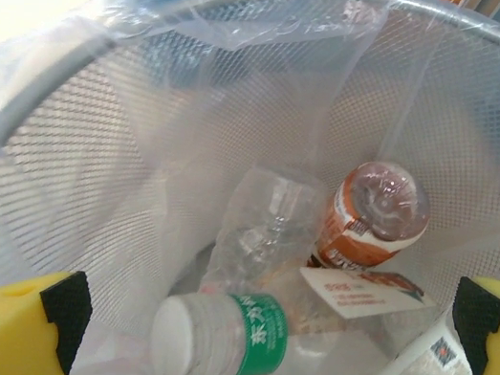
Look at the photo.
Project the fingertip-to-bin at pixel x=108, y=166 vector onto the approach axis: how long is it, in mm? 85
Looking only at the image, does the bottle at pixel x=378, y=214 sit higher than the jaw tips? Yes.
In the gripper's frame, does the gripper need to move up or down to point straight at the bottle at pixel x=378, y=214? down
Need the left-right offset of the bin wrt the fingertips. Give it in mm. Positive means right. -76
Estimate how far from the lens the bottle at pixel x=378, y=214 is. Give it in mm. 235
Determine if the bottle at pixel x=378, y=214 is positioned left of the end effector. No.
